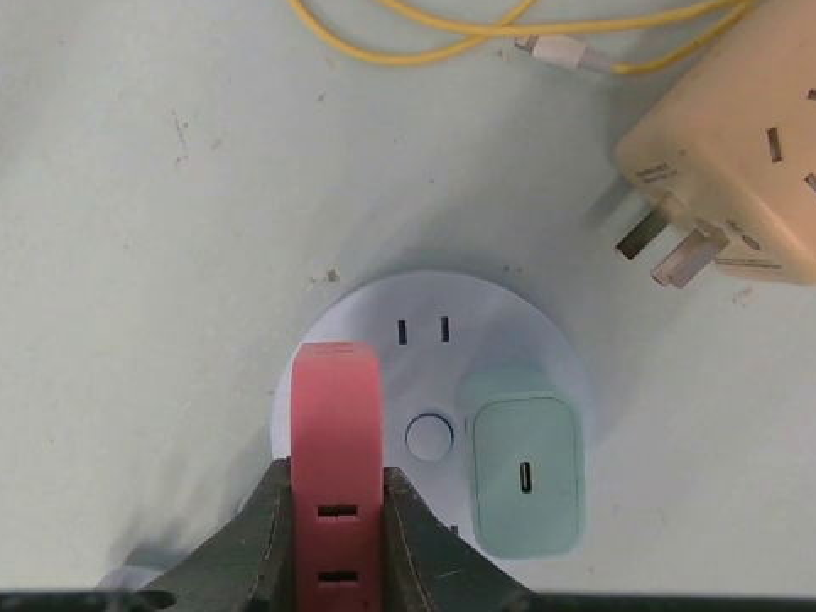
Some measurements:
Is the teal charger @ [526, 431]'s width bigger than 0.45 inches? Yes.
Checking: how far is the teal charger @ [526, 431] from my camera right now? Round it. 0.16 metres.
